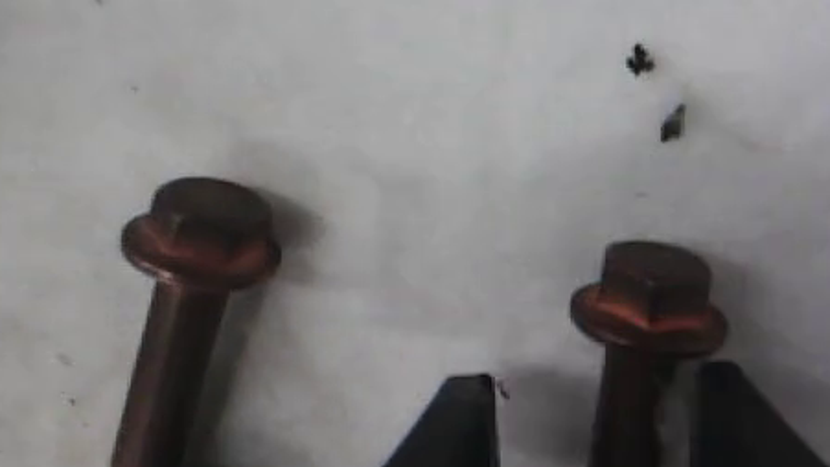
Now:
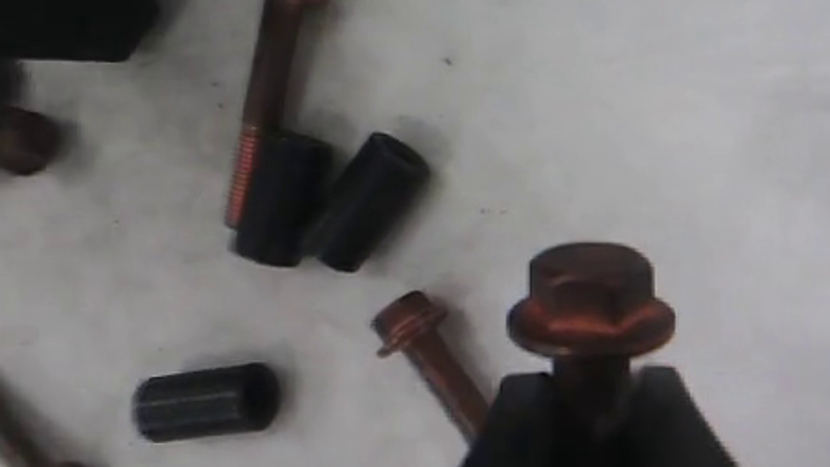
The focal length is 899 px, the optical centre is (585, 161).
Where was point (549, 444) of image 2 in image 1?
on the gripper
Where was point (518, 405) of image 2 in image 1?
on the gripper
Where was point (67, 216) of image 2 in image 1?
out of view
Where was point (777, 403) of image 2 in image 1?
out of view
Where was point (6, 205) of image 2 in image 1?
out of view
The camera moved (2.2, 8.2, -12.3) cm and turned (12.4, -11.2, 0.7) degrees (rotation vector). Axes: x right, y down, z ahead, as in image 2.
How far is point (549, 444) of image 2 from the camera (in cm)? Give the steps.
Match in image 1: it moves with the camera, so can't triangulate
Depth by eye ≈ 9.7 cm
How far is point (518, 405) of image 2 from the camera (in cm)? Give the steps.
Match in image 1: it moves with the camera, so can't triangulate
Depth by eye ≈ 10.3 cm
